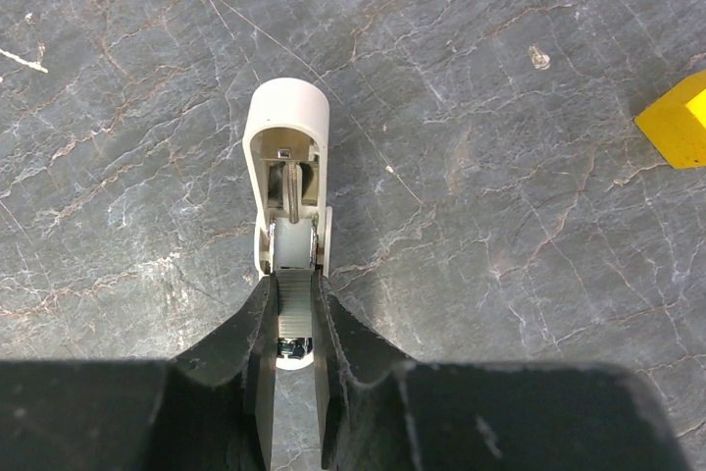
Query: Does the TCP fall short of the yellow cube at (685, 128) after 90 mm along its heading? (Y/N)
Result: N
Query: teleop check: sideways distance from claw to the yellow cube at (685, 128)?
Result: 13 cm right
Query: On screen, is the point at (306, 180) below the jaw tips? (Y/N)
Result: N
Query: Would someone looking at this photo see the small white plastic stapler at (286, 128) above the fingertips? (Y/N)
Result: Y
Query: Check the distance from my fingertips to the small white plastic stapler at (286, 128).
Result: ~6 cm
